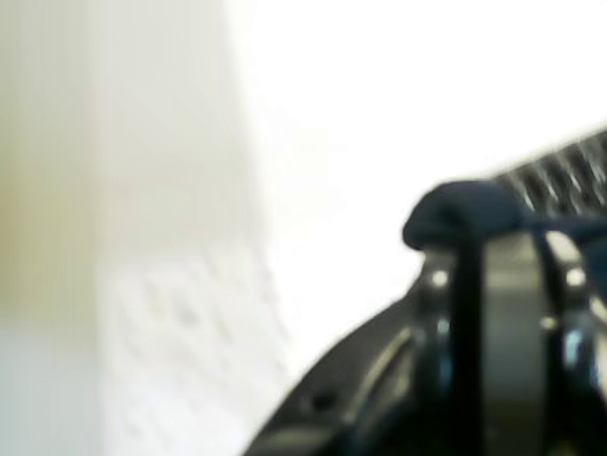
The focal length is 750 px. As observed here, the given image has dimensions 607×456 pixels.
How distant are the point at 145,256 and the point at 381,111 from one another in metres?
0.191

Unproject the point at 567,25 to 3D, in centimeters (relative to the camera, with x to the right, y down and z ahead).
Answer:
(19.8, -15.3, 55.5)

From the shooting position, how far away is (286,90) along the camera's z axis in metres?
0.596

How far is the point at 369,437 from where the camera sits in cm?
8.2

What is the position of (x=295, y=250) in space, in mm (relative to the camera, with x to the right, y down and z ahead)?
(-2, 16, 514)

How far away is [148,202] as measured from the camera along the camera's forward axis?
571 millimetres

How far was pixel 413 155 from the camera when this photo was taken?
0.530 meters

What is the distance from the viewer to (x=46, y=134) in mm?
632

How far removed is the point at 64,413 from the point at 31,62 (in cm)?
31.0

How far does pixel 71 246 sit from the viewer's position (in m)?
0.566

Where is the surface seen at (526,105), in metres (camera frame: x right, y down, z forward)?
(0.158, -0.088, 0.526)

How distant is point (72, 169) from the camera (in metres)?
0.605

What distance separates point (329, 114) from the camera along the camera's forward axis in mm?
571

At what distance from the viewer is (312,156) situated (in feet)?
1.818

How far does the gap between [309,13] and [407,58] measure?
98 millimetres
